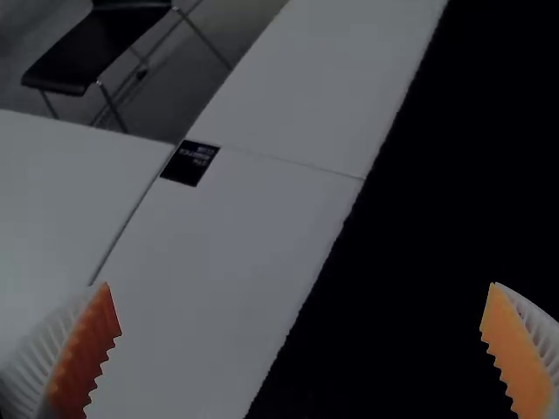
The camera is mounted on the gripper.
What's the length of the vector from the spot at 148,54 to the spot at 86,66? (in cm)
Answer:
Approximately 75.2 centimetres
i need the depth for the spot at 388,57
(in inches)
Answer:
Approximately 18.8 inches
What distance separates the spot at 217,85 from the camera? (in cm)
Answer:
Approximately 163.1 centimetres
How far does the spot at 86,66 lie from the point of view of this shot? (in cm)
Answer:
Approximately 117.1 centimetres
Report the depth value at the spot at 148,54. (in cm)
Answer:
Approximately 186.8 centimetres
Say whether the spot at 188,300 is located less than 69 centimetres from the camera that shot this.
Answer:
Yes
